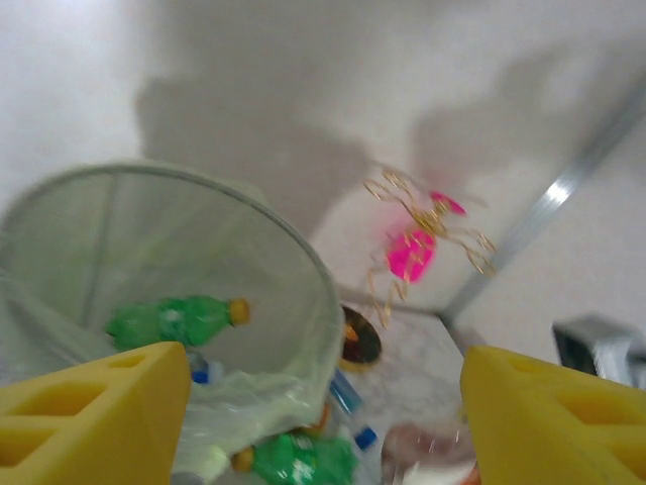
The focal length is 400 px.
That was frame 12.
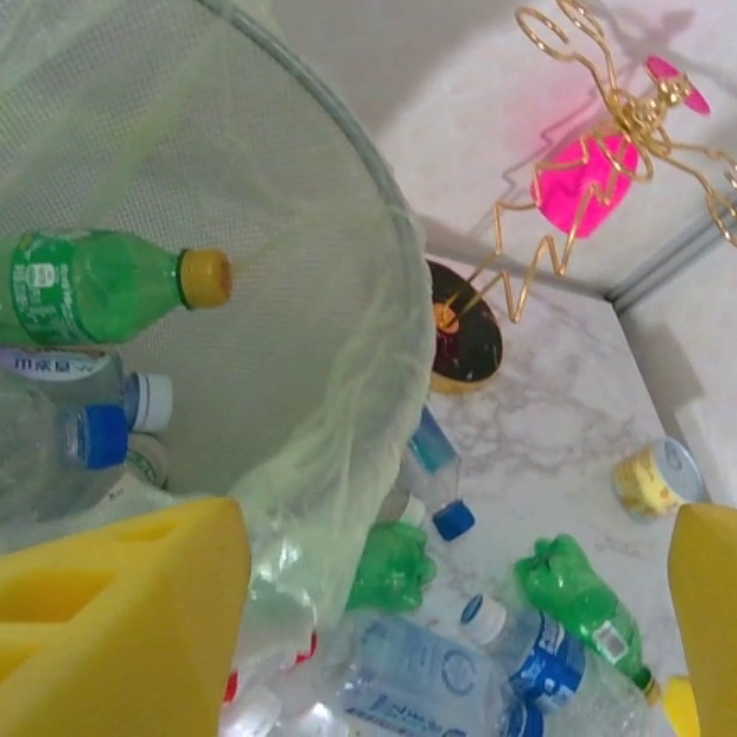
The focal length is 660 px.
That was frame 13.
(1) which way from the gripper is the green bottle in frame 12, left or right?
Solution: Left
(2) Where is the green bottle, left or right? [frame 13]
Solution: Left
